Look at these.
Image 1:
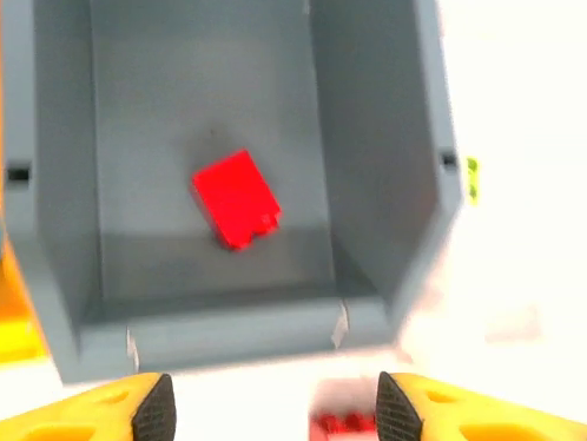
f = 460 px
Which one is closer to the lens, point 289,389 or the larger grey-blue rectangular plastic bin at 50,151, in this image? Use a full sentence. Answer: Looking at point 289,389 and the larger grey-blue rectangular plastic bin at 50,151, what sits nearer the lens is the larger grey-blue rectangular plastic bin at 50,151.
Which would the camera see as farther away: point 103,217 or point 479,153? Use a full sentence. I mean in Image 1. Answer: Between point 103,217 and point 479,153, the greater distance from the camera belongs to point 479,153.
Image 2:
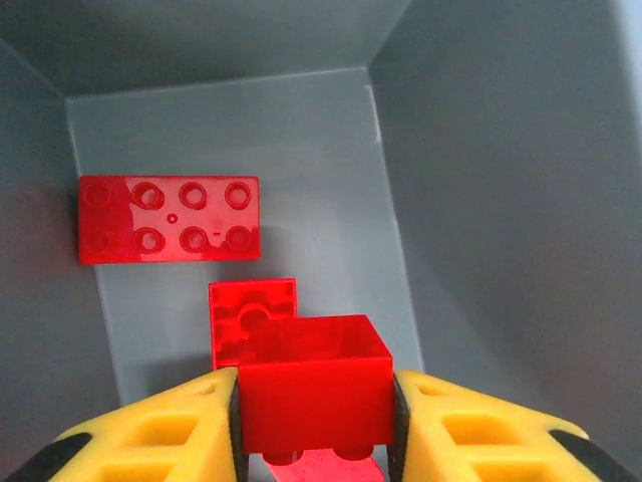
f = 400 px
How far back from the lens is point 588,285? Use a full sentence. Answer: Along the camera's viewing axis, point 588,285 is 9 centimetres out.
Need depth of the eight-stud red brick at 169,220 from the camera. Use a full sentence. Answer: The eight-stud red brick at 169,220 lies at roughly 14 centimetres from the camera.
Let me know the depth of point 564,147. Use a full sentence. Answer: Measured from the camera, point 564,147 is 9 centimetres away.
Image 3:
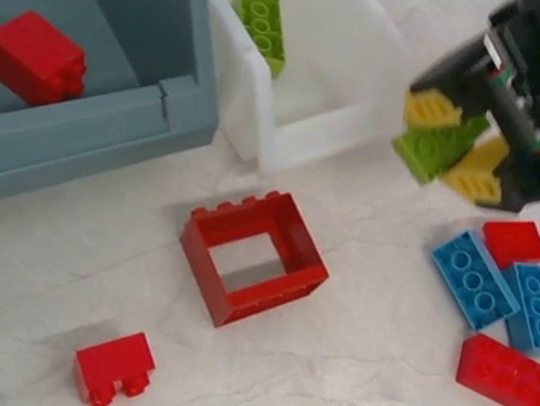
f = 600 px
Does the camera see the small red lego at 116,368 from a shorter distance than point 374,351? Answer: yes
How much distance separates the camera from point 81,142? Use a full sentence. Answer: Point 81,142 is at a depth of 31 centimetres.
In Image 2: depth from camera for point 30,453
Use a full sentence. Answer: Seen from the camera, point 30,453 lies at a depth of 10 centimetres.
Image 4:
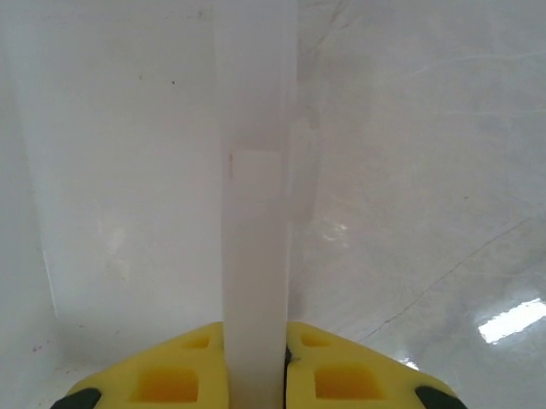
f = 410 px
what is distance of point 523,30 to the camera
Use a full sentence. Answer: The camera depth at point 523,30 is 13 centimetres.
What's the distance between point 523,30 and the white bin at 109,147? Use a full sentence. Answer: A string stretched from point 523,30 to the white bin at 109,147 would measure 15 centimetres.
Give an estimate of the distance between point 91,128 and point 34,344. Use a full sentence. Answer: The vector from point 91,128 to point 34,344 has a length of 10 centimetres.
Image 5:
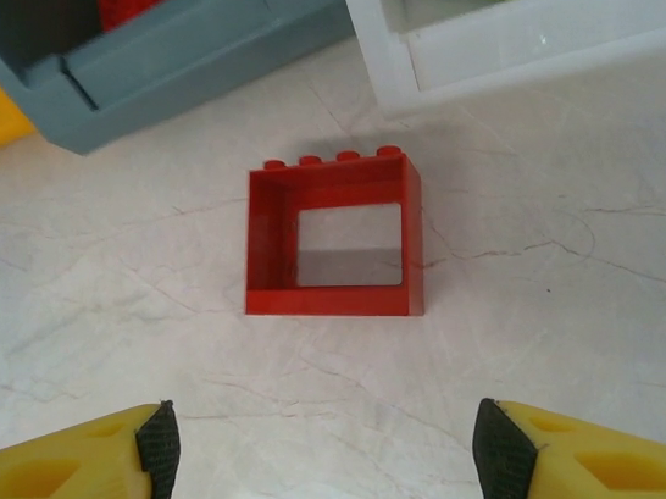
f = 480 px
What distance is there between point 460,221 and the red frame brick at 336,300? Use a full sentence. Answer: The 3D distance between point 460,221 and the red frame brick at 336,300 comes to 6 centimetres.
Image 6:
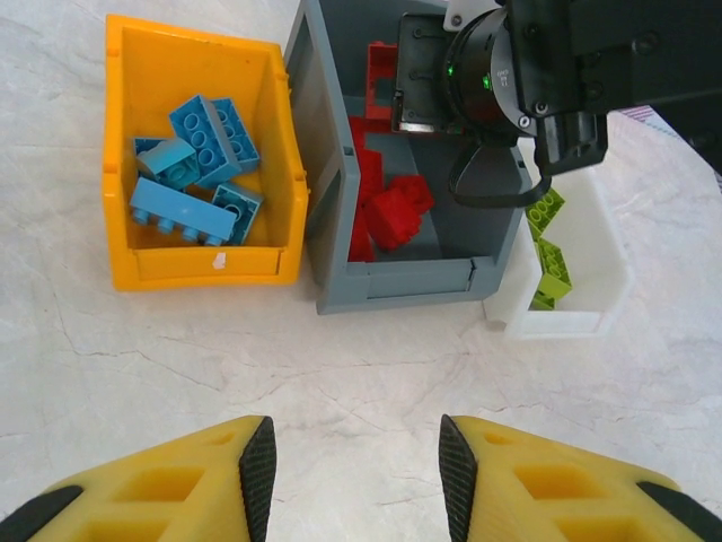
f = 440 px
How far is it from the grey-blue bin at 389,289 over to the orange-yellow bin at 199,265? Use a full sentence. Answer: distance from the grey-blue bin at 389,289 to the orange-yellow bin at 199,265 is roughly 13 centimetres
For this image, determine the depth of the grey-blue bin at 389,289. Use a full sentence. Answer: The range from the camera to the grey-blue bin at 389,289 is 33 centimetres.
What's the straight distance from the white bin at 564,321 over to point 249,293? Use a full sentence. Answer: The distance separating the white bin at 564,321 and point 249,293 is roughly 27 centimetres.
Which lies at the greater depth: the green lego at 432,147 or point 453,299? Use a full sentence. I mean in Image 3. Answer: Out of the green lego at 432,147 and point 453,299, the one further from the camera is point 453,299.
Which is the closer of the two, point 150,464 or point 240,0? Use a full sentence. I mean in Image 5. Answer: Weighing point 150,464 against point 240,0 for camera distance, the nearer is point 150,464.
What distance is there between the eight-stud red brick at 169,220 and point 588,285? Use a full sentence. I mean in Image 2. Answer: A string stretched from the eight-stud red brick at 169,220 to point 588,285 would measure 13 centimetres.
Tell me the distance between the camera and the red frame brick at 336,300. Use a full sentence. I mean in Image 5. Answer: From the look of it, the red frame brick at 336,300 is 17 centimetres from the camera.
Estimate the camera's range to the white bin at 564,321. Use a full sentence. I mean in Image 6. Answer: From where the picture was taken, the white bin at 564,321 is about 39 centimetres away.
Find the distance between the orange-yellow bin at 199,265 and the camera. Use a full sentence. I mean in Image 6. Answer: Along the camera's viewing axis, the orange-yellow bin at 199,265 is 29 centimetres out.
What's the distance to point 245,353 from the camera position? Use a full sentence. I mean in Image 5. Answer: The camera sees point 245,353 at a depth of 22 centimetres.
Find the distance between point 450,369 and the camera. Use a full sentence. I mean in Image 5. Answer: The camera sees point 450,369 at a depth of 19 centimetres.
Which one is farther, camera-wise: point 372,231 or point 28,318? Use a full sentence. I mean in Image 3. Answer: Of the two, point 372,231 and point 28,318, the farther is point 372,231.
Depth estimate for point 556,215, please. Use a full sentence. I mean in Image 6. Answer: In camera coordinates, point 556,215 has a depth of 45 centimetres.
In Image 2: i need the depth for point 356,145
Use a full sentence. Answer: The camera depth at point 356,145 is 18 centimetres.
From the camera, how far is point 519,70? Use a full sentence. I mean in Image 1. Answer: The distance between the lens and point 519,70 is 33 centimetres.
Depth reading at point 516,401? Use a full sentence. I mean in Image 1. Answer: From the lens, point 516,401 is about 29 centimetres away.
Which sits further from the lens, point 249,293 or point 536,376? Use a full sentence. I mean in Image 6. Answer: For point 536,376 versus point 249,293, the deeper object is point 536,376.
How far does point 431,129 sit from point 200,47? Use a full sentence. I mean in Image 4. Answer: The estimated distance from point 431,129 to point 200,47 is 8 centimetres.
